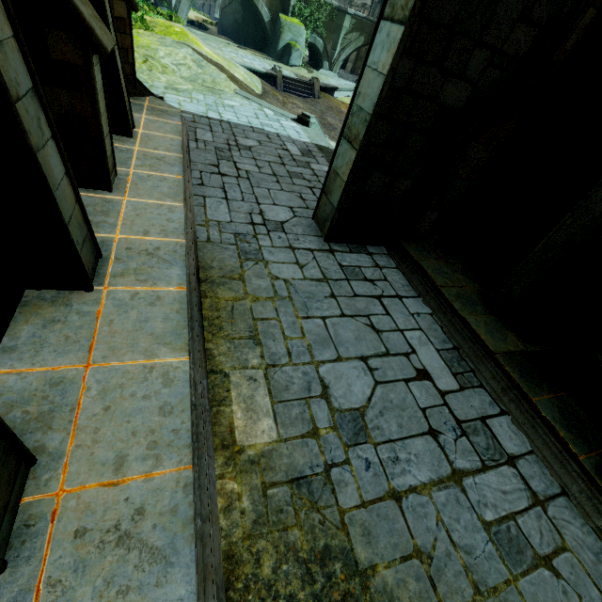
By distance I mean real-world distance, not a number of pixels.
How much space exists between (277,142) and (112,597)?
37.0ft

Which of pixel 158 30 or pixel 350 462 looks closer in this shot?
pixel 350 462

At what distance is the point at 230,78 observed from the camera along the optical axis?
51.6 feet

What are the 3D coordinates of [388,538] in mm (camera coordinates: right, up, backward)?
(843, -2278, -2887)

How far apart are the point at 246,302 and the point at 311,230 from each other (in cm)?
286

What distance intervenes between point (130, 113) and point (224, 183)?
267 cm

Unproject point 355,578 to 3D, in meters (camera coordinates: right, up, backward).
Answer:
(0.47, -2.40, -2.61)

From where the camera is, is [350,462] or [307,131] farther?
[307,131]

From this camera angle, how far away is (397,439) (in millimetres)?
3652

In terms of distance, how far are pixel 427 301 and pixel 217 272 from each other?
13.1 feet

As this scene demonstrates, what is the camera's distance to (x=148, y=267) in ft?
13.6

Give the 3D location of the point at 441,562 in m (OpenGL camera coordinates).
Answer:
(1.34, -2.49, -2.86)

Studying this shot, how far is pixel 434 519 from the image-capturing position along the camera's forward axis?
3115 mm

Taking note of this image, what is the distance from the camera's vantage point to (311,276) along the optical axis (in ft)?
18.1

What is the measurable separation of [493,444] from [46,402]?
16.6 feet

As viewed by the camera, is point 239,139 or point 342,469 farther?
point 239,139

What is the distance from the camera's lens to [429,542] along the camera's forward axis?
2.96m

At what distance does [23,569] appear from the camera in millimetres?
1946

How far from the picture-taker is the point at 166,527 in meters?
2.28

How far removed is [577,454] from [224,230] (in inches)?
249

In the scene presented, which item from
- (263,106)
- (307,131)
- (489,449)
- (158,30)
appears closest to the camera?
(489,449)

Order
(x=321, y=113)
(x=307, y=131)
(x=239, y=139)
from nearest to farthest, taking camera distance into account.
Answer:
(x=239, y=139), (x=307, y=131), (x=321, y=113)

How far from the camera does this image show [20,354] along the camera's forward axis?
9.46ft
